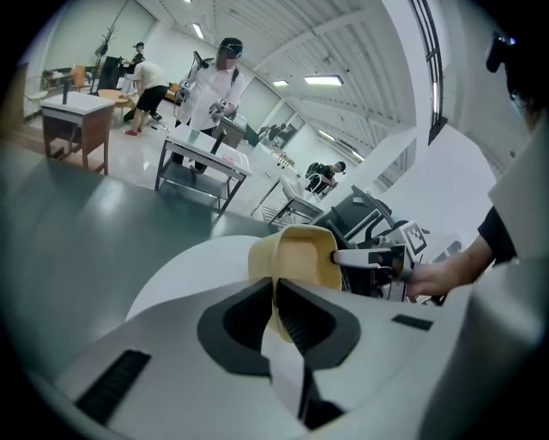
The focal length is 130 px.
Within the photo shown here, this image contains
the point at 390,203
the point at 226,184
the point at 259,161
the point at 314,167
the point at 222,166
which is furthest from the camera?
the point at 259,161

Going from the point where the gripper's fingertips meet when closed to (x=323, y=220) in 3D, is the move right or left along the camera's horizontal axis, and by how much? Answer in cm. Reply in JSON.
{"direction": "right", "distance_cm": 51.3}

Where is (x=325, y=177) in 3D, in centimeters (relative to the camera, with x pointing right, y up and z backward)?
(101.7, 81.6, -242.5)

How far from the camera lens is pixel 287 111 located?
177.23 inches

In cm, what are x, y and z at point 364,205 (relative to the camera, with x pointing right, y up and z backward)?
(83.1, 11.5, -104.8)

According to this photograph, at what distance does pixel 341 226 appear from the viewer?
1130mm

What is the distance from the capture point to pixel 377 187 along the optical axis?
160.61 inches

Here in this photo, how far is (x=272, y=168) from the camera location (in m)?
3.811

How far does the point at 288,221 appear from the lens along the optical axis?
7.745 ft

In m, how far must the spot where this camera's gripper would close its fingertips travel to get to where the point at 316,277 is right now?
0.144

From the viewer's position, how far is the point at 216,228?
1049 millimetres

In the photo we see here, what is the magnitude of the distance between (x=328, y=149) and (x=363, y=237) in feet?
17.047

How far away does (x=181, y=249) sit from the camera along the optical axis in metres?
0.735

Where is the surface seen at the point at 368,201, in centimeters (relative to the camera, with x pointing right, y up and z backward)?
(86.3, 15.5, -103.6)

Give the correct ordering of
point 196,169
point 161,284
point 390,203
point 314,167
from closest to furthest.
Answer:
1. point 161,284
2. point 196,169
3. point 390,203
4. point 314,167

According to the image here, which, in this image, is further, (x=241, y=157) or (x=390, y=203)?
(x=390, y=203)

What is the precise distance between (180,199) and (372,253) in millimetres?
1289

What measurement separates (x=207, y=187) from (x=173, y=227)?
0.475 m

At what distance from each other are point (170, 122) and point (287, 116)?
441.8 centimetres

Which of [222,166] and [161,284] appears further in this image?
[222,166]

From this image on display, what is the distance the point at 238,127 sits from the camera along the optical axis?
249.3 cm

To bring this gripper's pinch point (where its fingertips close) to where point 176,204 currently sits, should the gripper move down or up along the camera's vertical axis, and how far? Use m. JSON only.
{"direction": "up", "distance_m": 0.172}

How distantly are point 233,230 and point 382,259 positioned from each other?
112.4 centimetres

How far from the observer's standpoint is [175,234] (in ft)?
2.530

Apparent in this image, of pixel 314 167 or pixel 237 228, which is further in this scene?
pixel 314 167

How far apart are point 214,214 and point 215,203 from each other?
0.318 meters

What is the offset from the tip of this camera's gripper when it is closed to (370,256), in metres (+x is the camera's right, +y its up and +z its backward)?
(0.142, -0.007, -0.062)
